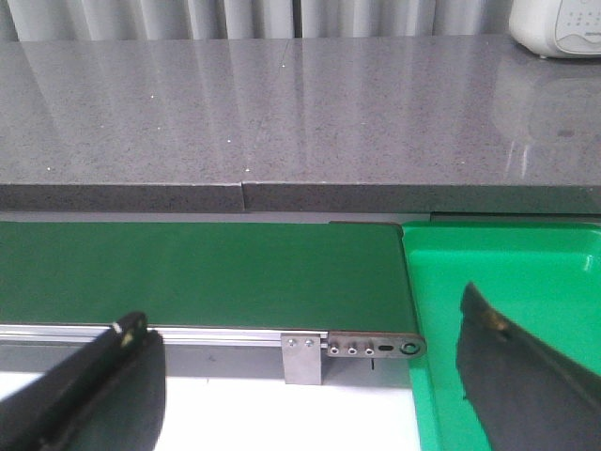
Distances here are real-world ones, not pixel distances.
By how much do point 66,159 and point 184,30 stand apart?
2.024ft

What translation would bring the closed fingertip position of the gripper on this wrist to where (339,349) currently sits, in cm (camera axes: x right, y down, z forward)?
(3.2, 8.1, 27.1)

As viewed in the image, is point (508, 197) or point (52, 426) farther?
point (508, 197)

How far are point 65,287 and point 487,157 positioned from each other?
0.488 m

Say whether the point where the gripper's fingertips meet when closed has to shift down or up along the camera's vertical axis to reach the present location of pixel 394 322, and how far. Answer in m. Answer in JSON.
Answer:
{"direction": "down", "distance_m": 0.060}

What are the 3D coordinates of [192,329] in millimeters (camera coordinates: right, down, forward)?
(-90, 98, 397)

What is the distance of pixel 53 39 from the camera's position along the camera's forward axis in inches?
43.84

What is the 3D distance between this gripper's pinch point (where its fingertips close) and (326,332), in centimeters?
28.1

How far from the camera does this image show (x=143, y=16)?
3.504ft

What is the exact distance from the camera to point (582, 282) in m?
0.521

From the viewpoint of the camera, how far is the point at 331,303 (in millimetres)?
412

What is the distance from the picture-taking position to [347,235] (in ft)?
1.604

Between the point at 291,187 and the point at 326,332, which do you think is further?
the point at 291,187

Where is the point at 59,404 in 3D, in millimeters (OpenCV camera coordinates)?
(-38, 30, 74)

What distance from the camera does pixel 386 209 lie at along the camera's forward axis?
54.4cm

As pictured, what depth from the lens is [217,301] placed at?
0.420 m

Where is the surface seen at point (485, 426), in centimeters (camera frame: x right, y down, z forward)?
(4.1, 4.6, 10.3)

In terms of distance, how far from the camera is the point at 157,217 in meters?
0.568

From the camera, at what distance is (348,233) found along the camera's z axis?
1.614 feet

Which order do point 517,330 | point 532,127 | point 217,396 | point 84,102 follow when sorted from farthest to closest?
point 84,102
point 532,127
point 217,396
point 517,330

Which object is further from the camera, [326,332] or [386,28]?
[386,28]

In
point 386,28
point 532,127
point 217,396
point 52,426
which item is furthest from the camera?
point 386,28

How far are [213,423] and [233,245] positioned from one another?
0.168m

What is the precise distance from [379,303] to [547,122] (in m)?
0.412

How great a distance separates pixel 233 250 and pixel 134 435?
1.235 ft

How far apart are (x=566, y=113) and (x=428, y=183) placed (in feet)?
0.979

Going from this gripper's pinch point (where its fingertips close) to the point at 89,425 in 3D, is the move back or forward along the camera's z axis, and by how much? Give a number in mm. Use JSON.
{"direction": "back", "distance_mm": 34}
